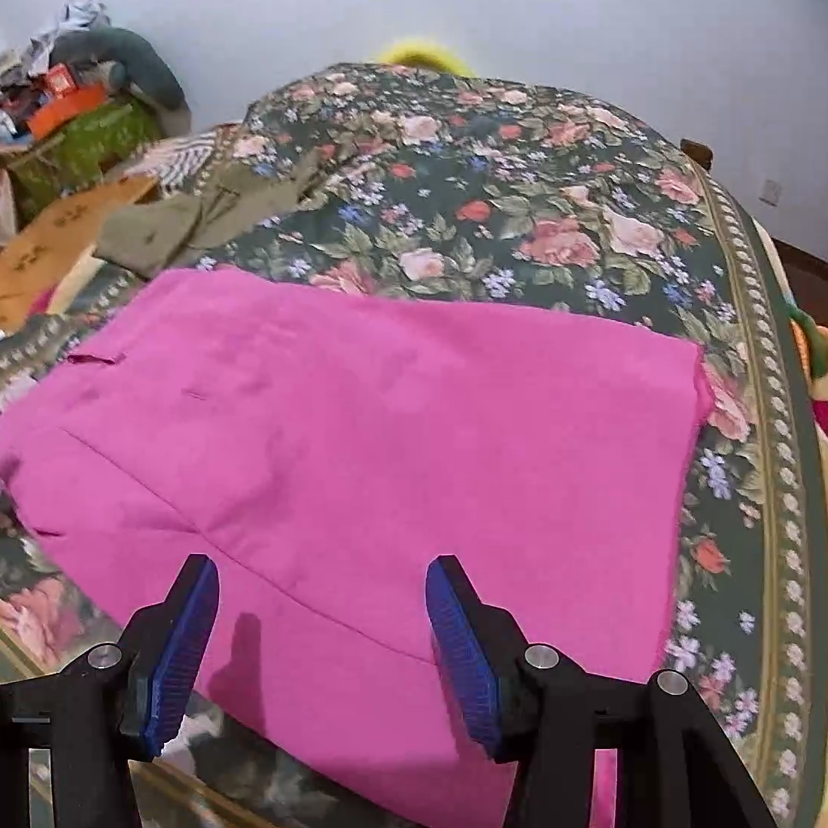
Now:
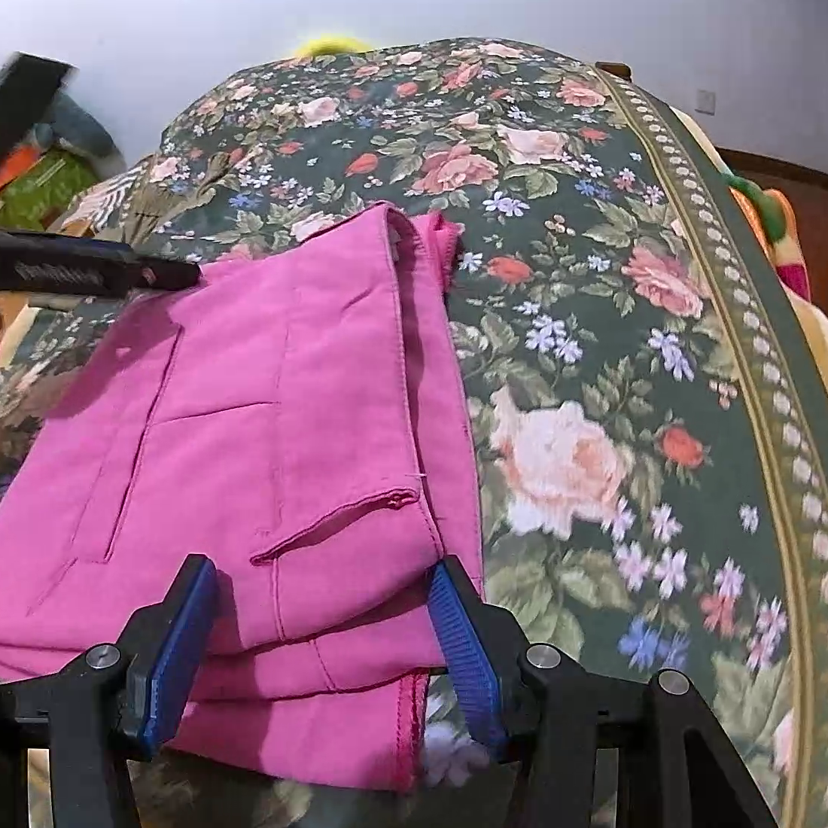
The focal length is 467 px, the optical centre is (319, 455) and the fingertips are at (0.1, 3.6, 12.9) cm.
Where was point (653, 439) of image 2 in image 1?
[690, 546]
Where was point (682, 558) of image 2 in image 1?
[694, 645]
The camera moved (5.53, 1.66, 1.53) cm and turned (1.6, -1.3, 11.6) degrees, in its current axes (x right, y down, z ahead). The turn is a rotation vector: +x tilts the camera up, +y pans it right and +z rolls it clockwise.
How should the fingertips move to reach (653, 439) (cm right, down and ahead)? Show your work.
Same point in image 1: (690, 546)
Lens distortion: too large to triangulate
Depth ≈ 14.2 cm
Right of the camera ≈ 12.6 cm
Down from the camera ≈ -0.6 cm
From the fingertips = (right, down, depth) − fingertips = (12.6, -0.6, 14.2) − (0.1, 3.6, 12.9) = (12.5, -4.2, 1.3) cm
Would the fingertips close on that exact spot? no
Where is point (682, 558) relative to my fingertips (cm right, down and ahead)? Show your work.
Same point in image 1: (694, 645)
Lens distortion: too large to triangulate
Depth ≈ 11.6 cm
Right of the camera ≈ 12.0 cm
Down from the camera ≈ 3.4 cm
From the fingertips = (right, down, depth) − fingertips = (12.0, 3.4, 11.6) − (0.1, 3.6, 12.9) = (11.9, -0.2, -1.3) cm
Would the fingertips close on that exact spot? no
